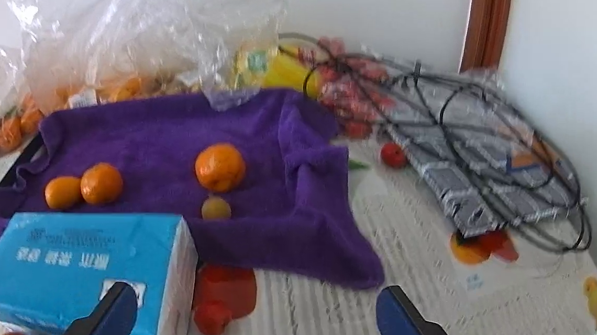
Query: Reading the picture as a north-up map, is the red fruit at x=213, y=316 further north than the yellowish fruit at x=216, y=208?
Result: No.
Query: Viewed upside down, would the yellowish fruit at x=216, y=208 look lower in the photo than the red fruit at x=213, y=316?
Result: Yes.
